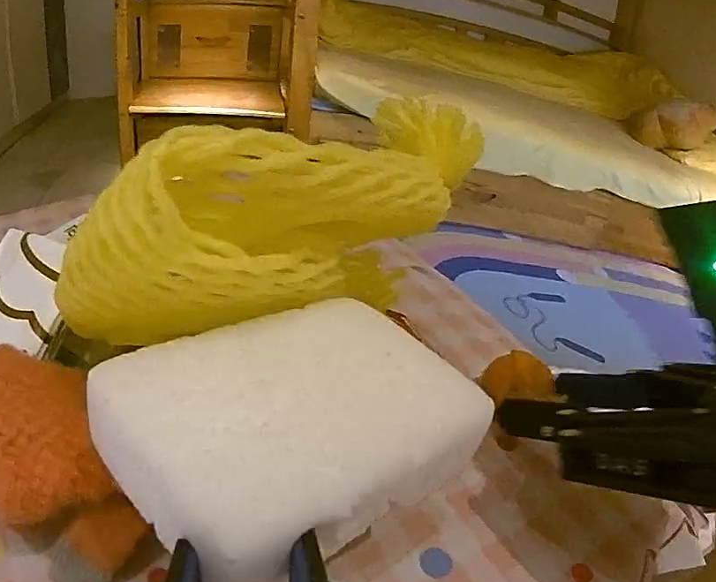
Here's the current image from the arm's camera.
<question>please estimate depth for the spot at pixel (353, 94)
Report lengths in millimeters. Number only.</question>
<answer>1329</answer>
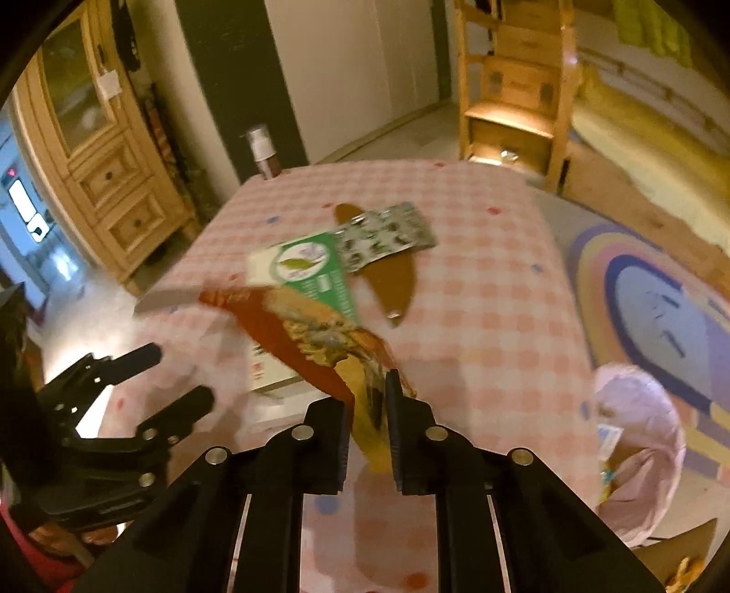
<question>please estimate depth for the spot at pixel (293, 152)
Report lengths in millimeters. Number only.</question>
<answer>1119</answer>
